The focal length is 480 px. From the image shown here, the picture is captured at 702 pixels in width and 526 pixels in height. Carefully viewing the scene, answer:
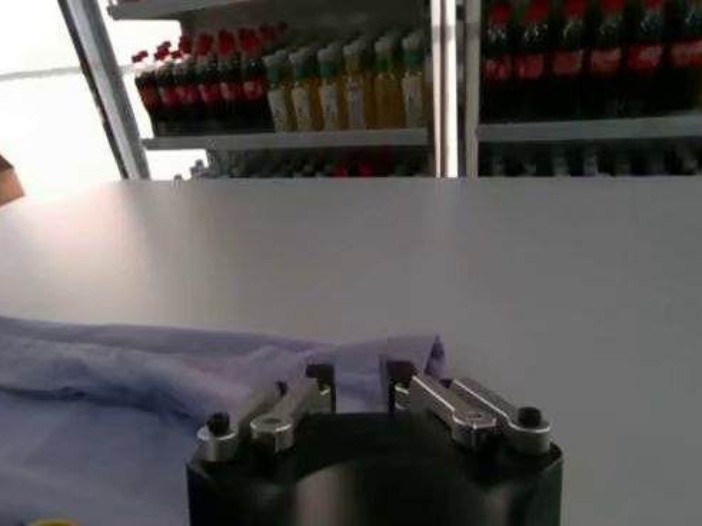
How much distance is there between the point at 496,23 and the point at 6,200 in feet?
8.70

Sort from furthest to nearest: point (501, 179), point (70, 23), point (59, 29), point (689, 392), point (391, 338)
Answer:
point (59, 29) > point (70, 23) > point (501, 179) > point (391, 338) > point (689, 392)

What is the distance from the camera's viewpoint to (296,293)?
18.09 inches

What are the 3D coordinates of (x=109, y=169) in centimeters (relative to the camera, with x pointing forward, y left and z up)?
(249.1, 128.0, 49.5)

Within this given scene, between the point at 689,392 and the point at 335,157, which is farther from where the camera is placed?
the point at 335,157

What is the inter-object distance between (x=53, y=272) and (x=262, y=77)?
2.767 ft

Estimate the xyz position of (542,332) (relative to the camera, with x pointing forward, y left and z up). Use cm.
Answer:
(37.5, -15.2, -5.5)

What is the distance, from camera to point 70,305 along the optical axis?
1.629ft

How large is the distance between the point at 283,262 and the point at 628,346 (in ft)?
1.08

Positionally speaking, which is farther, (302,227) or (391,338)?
(302,227)

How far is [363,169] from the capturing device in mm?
1292

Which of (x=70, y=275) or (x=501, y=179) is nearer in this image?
(x=70, y=275)

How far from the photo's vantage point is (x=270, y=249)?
1.796ft

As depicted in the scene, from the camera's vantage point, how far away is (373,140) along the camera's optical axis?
119.0 cm

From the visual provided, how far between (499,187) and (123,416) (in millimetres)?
495

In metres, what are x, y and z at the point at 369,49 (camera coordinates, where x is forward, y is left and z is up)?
(1.157, -0.045, 0.520)

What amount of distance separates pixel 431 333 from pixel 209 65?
3.778 ft

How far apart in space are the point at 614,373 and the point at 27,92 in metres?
2.93

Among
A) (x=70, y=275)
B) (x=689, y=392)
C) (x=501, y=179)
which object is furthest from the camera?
(x=501, y=179)

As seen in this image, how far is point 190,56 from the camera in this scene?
1.32 metres

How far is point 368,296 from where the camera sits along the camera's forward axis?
44.2 cm

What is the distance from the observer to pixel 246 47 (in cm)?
124.6

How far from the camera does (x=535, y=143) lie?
1.26m
